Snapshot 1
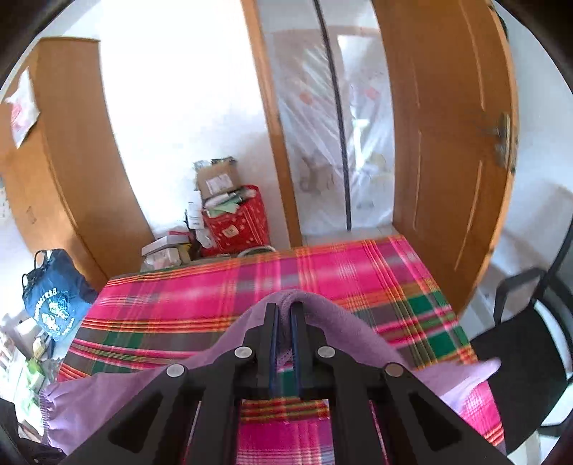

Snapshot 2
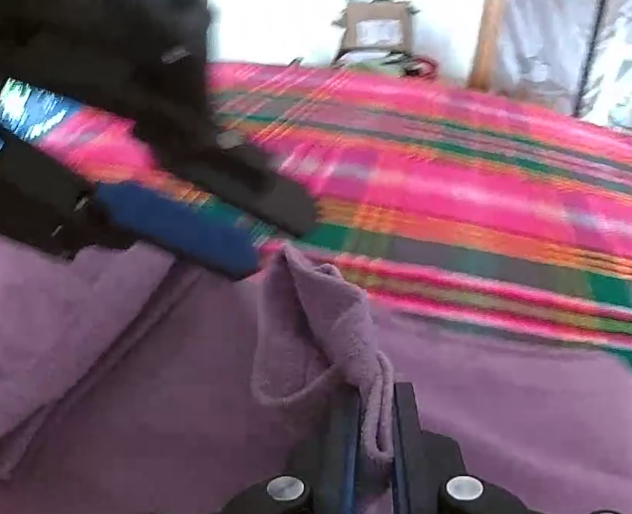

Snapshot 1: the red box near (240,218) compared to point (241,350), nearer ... point (241,350)
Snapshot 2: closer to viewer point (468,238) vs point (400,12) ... point (468,238)
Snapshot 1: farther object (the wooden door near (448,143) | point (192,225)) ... point (192,225)
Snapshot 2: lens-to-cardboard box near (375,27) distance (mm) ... 1298
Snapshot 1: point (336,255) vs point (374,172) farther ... point (374,172)
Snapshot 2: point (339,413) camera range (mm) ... 106
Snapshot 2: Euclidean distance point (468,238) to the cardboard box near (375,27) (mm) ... 1193
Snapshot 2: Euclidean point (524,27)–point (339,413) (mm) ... 1800
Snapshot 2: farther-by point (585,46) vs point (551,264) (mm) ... 1129
